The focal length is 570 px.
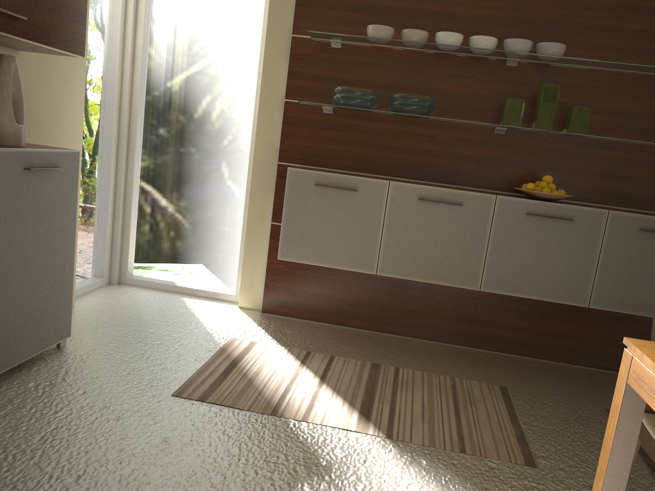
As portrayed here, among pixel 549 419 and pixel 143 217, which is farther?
pixel 143 217

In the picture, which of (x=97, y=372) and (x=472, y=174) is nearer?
(x=97, y=372)

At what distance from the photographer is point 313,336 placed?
141 inches

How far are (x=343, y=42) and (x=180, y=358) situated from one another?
2.13m

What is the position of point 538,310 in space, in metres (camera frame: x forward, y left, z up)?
(3.65, -1.35, -0.42)

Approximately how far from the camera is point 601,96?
3.40 m

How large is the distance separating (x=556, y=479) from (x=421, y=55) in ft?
8.12

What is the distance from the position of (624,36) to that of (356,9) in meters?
1.59

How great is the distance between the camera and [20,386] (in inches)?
97.3

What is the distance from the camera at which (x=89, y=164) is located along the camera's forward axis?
12.2 ft

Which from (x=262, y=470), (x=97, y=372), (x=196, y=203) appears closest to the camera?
(x=262, y=470)

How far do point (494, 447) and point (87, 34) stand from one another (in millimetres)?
3088

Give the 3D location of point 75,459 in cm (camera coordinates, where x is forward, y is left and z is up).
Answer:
(200, 89, -75)

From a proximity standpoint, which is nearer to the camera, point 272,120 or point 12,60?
point 12,60

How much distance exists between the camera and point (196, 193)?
13.2ft

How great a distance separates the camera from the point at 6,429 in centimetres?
213

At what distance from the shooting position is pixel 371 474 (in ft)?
7.01

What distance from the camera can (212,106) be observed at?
12.9ft

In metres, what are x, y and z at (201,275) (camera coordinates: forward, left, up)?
(4.12, 0.92, -0.22)

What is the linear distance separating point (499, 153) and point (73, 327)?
9.00 ft

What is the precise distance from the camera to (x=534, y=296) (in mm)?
3298

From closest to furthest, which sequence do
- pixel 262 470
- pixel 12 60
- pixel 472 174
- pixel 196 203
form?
pixel 262 470, pixel 12 60, pixel 472 174, pixel 196 203

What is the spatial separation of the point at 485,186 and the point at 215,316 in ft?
6.36
